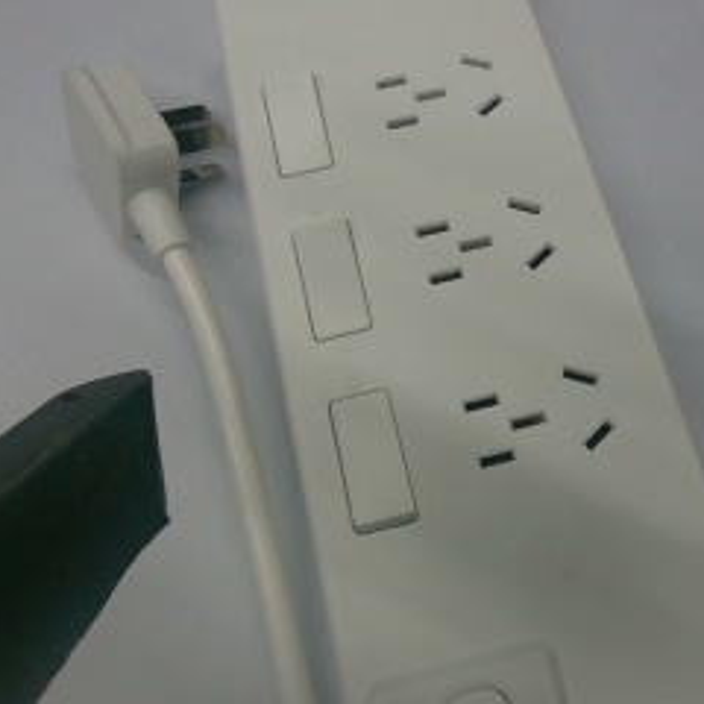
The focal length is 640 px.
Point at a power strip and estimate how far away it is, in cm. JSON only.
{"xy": [532, 585], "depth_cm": 13.0}
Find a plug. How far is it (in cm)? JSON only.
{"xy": [133, 142], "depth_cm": 15.2}
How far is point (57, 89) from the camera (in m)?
0.197
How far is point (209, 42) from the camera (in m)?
0.201
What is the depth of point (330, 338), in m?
0.147
